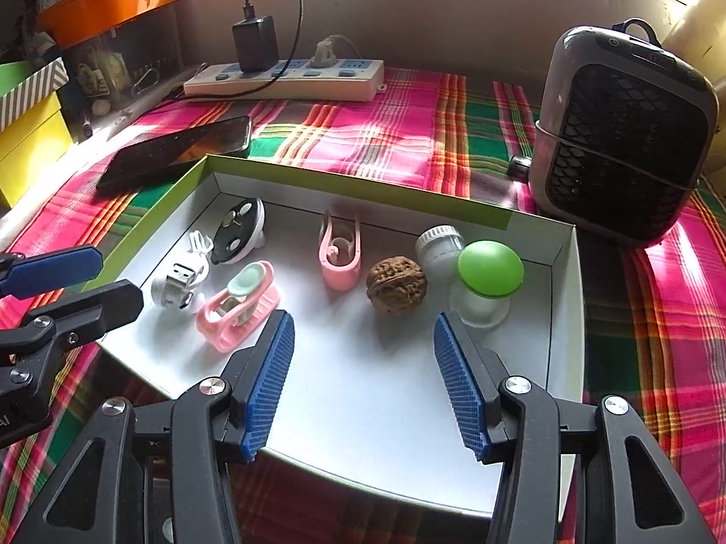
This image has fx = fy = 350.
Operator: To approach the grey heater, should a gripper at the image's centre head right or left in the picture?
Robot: Right
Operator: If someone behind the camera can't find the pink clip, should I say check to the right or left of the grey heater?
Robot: Left
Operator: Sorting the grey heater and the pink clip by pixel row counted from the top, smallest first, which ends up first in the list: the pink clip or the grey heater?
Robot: The grey heater
